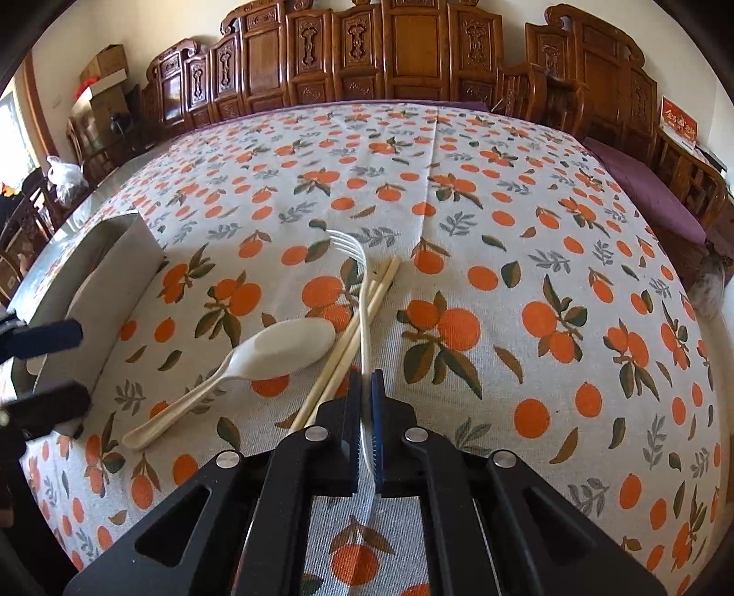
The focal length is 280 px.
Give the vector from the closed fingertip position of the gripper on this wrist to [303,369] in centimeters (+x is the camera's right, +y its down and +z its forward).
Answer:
(-3.4, -0.5, 1.5)

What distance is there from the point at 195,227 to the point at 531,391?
313 mm

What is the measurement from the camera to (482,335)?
0.147 metres

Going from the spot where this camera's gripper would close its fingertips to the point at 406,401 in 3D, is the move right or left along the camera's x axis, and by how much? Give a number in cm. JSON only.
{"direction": "right", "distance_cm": 1.8}

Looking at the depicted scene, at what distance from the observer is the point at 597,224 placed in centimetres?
20.3

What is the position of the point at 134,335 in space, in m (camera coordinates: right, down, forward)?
(-0.182, 0.020, 0.167)

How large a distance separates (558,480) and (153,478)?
8.47 inches

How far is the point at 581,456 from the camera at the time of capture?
0.098m

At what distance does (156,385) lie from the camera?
0.141m

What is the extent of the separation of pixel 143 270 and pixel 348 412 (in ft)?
0.738

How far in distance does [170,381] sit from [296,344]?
0.303 feet

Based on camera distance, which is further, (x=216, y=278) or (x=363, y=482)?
(x=216, y=278)

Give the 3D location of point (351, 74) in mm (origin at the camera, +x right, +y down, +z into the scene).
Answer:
(-60, -982, 876)

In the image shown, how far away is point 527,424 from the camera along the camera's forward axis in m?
0.115

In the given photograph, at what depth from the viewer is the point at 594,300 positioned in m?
0.152

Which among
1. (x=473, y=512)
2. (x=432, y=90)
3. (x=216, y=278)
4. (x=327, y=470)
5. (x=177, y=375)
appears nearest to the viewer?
(x=473, y=512)

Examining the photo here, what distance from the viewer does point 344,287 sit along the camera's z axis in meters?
0.176

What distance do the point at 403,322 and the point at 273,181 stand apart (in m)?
0.228

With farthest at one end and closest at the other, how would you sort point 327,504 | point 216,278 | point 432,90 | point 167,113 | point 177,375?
point 167,113 > point 432,90 > point 216,278 > point 177,375 > point 327,504

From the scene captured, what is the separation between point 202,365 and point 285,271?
0.277 ft

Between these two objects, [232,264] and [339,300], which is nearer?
[339,300]

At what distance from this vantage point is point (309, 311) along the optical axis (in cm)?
16.6

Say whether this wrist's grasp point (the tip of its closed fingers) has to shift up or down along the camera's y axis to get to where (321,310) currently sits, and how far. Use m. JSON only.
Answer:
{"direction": "up", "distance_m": 0.036}

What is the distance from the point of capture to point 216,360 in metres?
0.151

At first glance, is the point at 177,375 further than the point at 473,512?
Yes

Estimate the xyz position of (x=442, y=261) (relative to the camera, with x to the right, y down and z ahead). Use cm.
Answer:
(5.1, -3.2, 18.3)

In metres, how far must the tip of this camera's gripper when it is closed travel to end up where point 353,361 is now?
0.020
